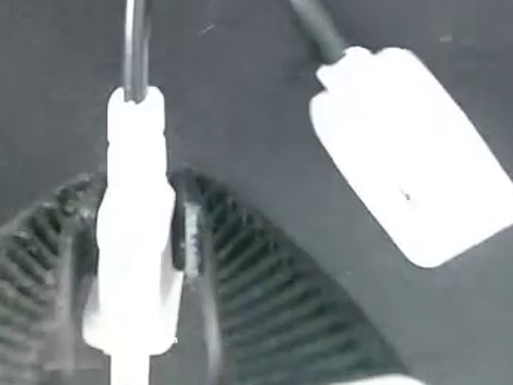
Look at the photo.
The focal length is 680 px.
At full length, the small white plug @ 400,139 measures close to 5.7 centimetres.
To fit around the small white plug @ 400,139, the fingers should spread 3.1 centimetres.
